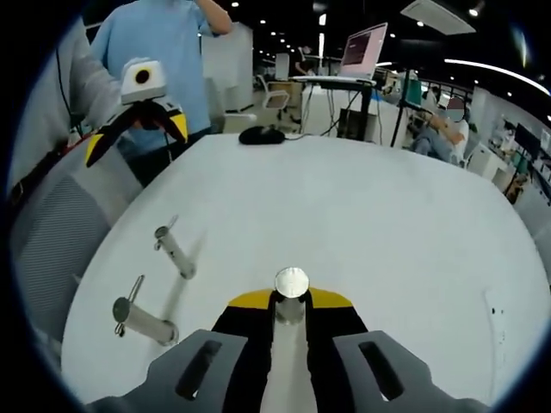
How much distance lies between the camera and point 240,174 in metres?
0.303

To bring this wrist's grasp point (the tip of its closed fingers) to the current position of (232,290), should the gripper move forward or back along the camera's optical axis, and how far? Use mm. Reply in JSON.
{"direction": "forward", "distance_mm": 27}

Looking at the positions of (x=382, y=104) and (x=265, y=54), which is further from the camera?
(x=265, y=54)

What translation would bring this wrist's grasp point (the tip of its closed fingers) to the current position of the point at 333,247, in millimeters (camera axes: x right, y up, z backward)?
(50, 21, -67)

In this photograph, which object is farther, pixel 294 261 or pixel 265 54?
pixel 265 54

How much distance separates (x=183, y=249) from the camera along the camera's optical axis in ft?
0.605

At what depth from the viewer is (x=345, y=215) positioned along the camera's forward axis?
0.756 ft

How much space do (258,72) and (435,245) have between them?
5.783 metres

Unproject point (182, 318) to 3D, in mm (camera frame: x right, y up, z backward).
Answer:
(-93, -99, -125)

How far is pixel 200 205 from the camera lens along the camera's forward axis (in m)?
0.242

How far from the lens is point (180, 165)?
338mm

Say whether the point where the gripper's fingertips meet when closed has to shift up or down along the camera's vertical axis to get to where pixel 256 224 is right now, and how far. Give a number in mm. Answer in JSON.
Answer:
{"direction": "up", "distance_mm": 45}

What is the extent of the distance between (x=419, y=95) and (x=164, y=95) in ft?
5.694

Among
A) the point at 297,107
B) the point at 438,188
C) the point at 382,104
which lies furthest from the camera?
the point at 297,107

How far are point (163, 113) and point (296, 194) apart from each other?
0.227 meters

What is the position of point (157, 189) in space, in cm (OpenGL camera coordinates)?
(-23.2, 3.7, -27.2)

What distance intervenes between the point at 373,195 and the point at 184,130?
279 mm

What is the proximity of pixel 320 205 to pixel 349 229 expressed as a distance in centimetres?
5.4

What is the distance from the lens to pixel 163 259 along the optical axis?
171 mm

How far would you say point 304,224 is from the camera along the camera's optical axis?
0.716 feet

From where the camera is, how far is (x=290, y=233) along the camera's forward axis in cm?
20.7

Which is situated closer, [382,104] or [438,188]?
[438,188]

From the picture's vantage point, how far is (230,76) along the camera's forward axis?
9.781 feet

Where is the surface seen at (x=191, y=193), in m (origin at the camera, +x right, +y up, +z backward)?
(-0.148, 0.027, -0.263)

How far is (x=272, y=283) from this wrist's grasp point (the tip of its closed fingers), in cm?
3.9

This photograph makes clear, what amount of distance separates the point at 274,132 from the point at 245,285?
1.148 feet

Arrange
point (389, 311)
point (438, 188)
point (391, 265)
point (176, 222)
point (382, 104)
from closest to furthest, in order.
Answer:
1. point (389, 311)
2. point (391, 265)
3. point (176, 222)
4. point (438, 188)
5. point (382, 104)
